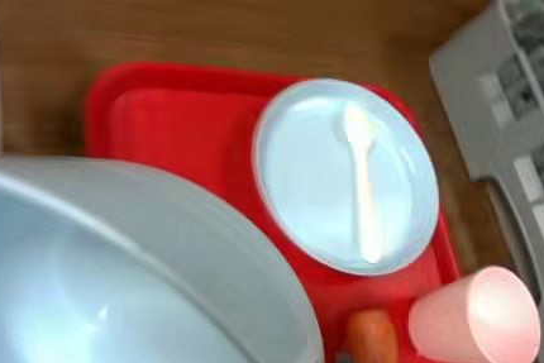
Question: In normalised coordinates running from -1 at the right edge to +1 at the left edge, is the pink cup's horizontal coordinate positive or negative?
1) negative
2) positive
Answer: 1)

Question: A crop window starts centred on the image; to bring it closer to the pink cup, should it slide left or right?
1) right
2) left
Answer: 1)

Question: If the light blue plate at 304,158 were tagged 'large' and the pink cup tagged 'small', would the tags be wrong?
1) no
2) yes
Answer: 1)

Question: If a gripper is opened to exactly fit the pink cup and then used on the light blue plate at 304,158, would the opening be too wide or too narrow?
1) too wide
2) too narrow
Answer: 2)

